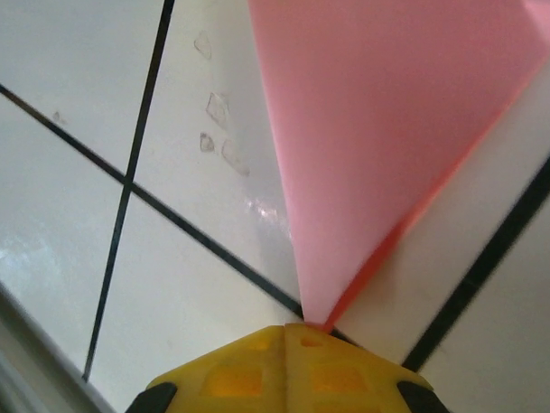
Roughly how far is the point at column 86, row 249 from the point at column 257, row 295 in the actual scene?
Approximately 0.081 metres.

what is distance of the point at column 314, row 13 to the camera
The depth is 0.079 metres.

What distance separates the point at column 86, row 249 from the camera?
Estimated at 0.140 metres.

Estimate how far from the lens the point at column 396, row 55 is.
0.073 metres from the camera.

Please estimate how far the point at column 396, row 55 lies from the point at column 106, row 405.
Around 0.172 metres, point to point.

